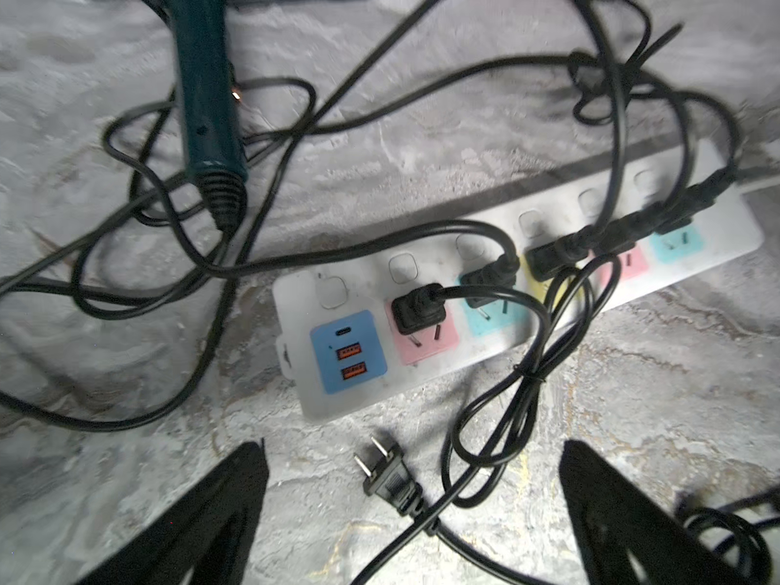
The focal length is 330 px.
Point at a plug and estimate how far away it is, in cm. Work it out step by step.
Location: (391, 482)
Edge pixels: (364, 491), (407, 469)
Size in pixels = sqrt((407 - 364)**2 + (491 - 469)**2) = 48 px
Physical size ~ 2.4 cm
Distance from the camera = focal length * physical size / size in pixels = 330 * 2.4 / 48 = 16.5 cm
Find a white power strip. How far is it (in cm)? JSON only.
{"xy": [349, 360], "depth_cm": 17.4}
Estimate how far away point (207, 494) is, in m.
0.074
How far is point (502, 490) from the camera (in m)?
0.194
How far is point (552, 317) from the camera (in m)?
0.172
